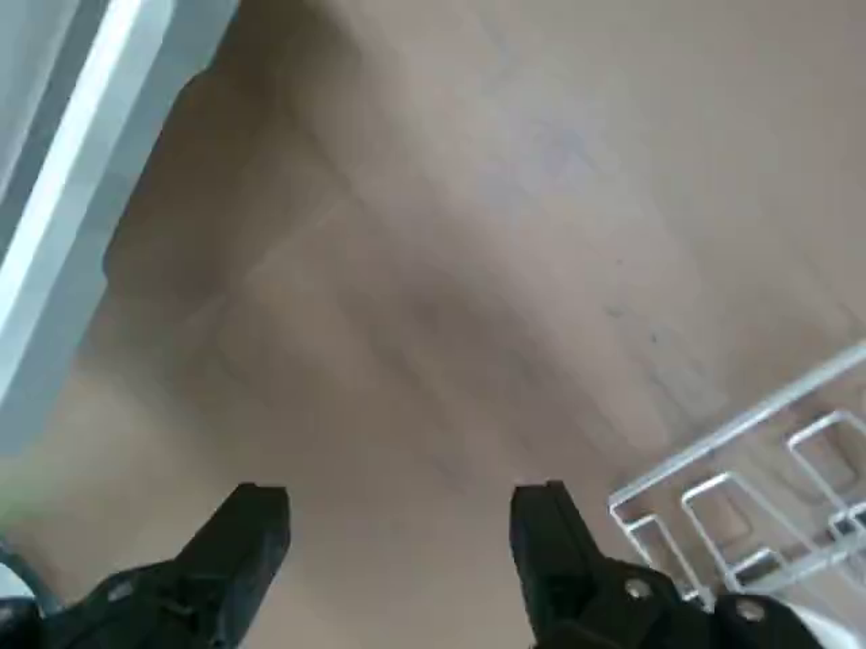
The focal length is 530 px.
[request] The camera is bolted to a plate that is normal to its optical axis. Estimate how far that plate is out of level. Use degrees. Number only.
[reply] 14
